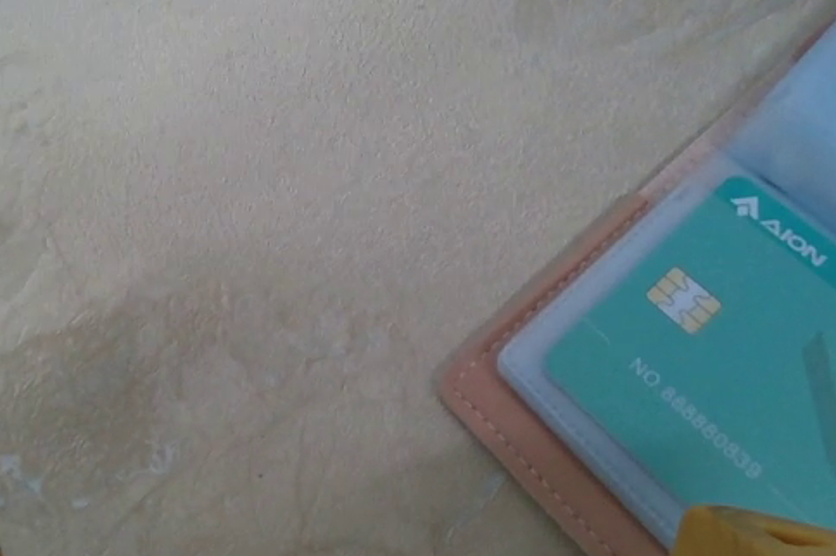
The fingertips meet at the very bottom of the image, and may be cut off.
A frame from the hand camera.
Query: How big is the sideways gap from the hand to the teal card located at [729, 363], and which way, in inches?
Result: 2.8 right
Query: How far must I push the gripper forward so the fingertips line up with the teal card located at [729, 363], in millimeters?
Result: 34
